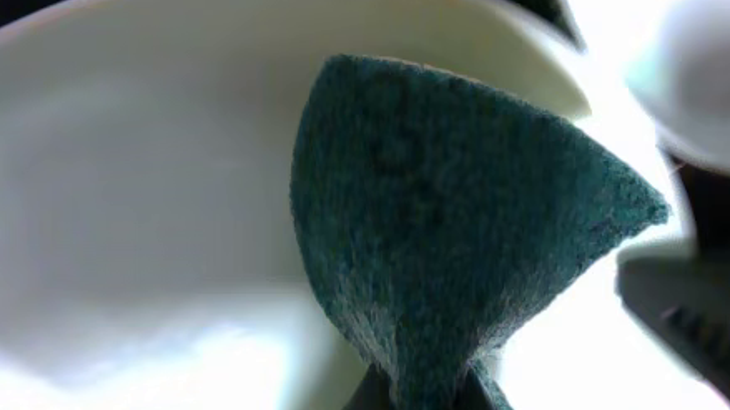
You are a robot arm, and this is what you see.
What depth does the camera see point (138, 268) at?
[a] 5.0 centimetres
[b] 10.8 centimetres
b
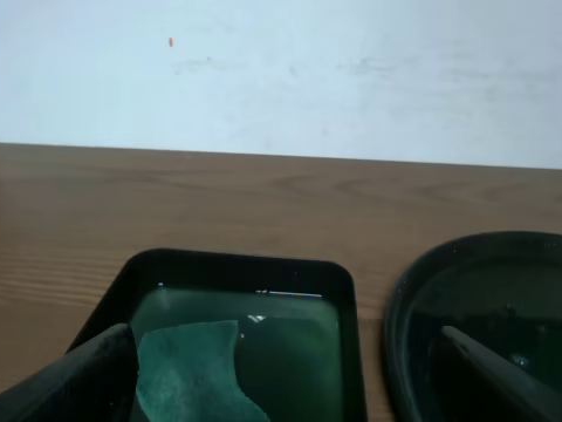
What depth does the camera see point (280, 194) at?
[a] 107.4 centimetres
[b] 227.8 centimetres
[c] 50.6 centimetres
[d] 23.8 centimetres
c
